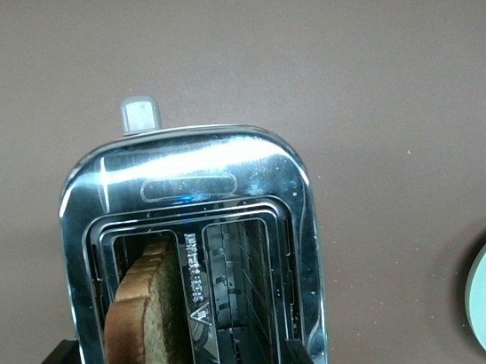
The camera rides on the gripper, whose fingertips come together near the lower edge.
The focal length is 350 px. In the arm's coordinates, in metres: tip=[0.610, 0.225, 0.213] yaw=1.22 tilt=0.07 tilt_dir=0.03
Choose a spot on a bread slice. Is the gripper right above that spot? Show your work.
Bread slice: pixel (147, 344)
Spot straight below the gripper: (185, 310)
Error right in the picture ≈ -0.019 m
Error up in the picture ≈ -0.001 m
Picture right, in the arm's axes = (cos(yaw), sin(yaw)) = (cos(1.22), sin(1.22)) = (0.344, 0.939)
Picture up, in the arm's axes = (-sin(yaw), cos(yaw)) = (-0.939, 0.344)
Move = error right × picture right + error up × picture up = -0.019 × (0.344, 0.939) + (-0.001) × (-0.939, 0.344) = (-0.006, -0.018) m
New position = tip + move = (0.610, 0.225) + (-0.006, -0.018) = (0.604, 0.207) m
Length of the move = √((-0.006)² + (-0.018)²) = 0.019 m
Lined up (within 0.02 m)? 0.019 < 0.02, so yes
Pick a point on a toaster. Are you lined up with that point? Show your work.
Toaster: pixel (224, 190)
Spot straight below the gripper: (185, 310)
Error right in the picture ≈ 0.023 m
Error up in the picture ≈ 0.071 m
Picture right, in the arm's axes = (cos(yaw), sin(yaw)) = (cos(1.22), sin(1.22)) = (0.344, 0.939)
Picture up, in the arm's axes = (-sin(yaw), cos(yaw)) = (-0.939, 0.344)
Move = error right × picture right + error up × picture up = 0.023 × (0.344, 0.939) + 0.071 × (-0.939, 0.344) = (-0.059, 0.046) m
New position = tip + move = (0.610, 0.225) + (-0.059, 0.046) = (0.551, 0.271) m
Length of the move = √((-0.059)² + 0.046²) = 0.075 m
Lined up (within 0.02 m)? 0.075 ≥ 0.02, so no
